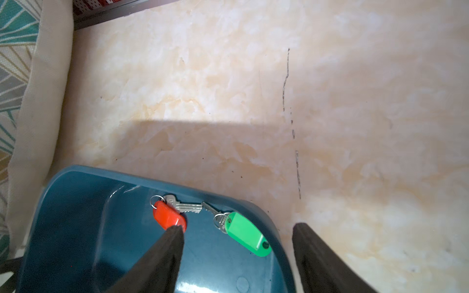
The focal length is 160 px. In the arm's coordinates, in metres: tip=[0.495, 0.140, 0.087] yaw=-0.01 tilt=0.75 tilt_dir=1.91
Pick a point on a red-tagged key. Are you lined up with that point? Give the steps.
Red-tagged key: at (166, 216)
Where the gripper would land, going straight down: (258, 216)
Error right in the image ≈ -0.102 m
Error up in the image ≈ -0.004 m
Image right, in the arm's axes = (cos(yaw), sin(yaw)) = (cos(-0.01), sin(-0.01)) = (1.000, -0.010)
Image up, in the arm's axes = (-sin(yaw), cos(yaw)) = (0.010, 1.000)
Move = error right · image right + error up · image up = -0.102 · (1.000, -0.010) + (-0.004) · (0.010, 1.000) = (-0.102, -0.003) m
Target = tip + move = (0.495, 0.140) + (-0.102, -0.003) = (0.393, 0.137) m
Length of the move = √((-0.102)² + (-0.003)²) = 0.102 m
Lined up (within 0.02 m)? 0.102 ≥ 0.02, so no
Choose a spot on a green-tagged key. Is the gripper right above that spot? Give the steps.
Green-tagged key: at (232, 223)
Where the gripper would land, going straight down: (258, 216)
Error right in the image ≈ -0.026 m
Error up in the image ≈ -0.006 m
Image right, in the arm's axes = (cos(yaw), sin(yaw)) = (cos(-0.01), sin(-0.01)) = (1.000, -0.010)
Image up, in the arm's axes = (-sin(yaw), cos(yaw)) = (0.010, 1.000)
Move = error right · image right + error up · image up = -0.026 · (1.000, -0.010) + (-0.006) · (0.010, 1.000) = (-0.026, -0.006) m
Target = tip + move = (0.495, 0.140) + (-0.026, -0.006) = (0.469, 0.134) m
Length of the move = √((-0.026)² + (-0.006)²) = 0.027 m
Lined up (within 0.02 m)? 0.027 ≥ 0.02, so no
